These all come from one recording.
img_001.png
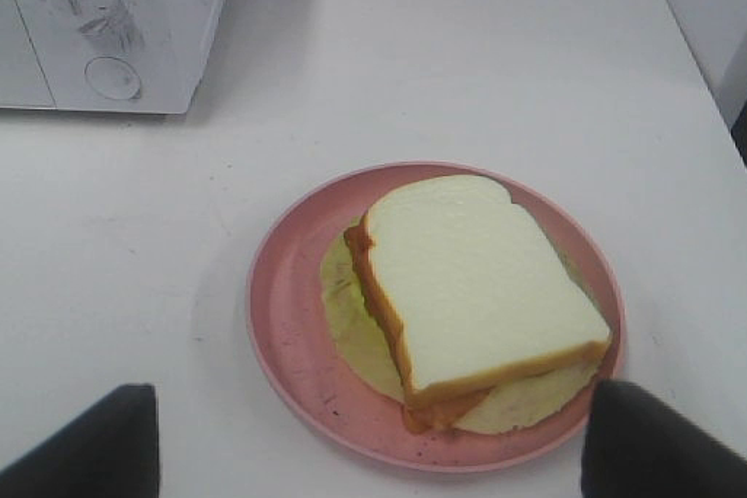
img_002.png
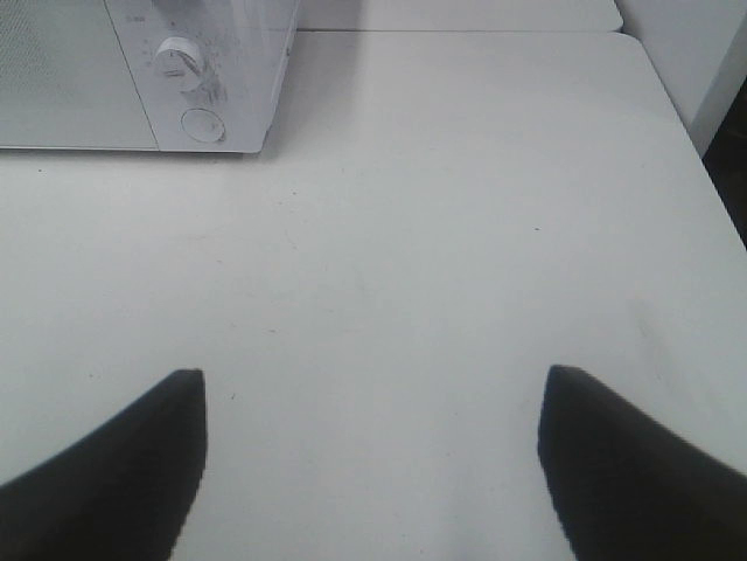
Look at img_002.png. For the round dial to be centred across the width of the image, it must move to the right.
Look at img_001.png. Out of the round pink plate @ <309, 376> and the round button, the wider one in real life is the round pink plate.
